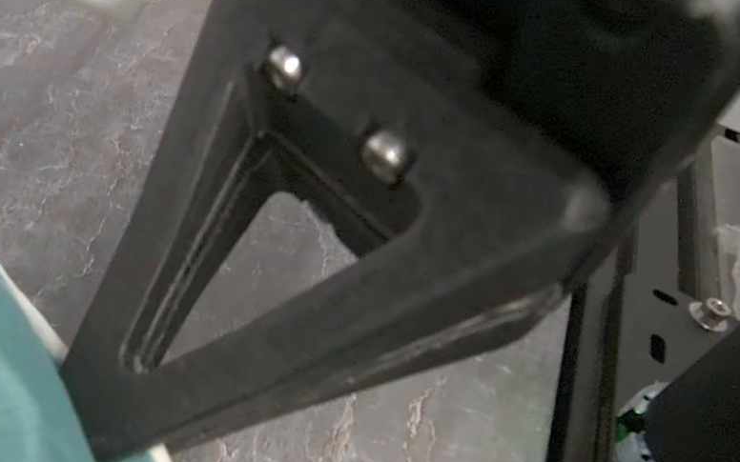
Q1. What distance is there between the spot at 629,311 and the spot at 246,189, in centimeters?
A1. 22.7

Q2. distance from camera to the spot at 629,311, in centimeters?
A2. 30.3

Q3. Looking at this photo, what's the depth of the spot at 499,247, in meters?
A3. 0.091

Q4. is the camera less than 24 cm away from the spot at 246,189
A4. Yes.

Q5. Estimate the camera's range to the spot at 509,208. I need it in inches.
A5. 3.6

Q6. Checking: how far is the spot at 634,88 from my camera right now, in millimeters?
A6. 84

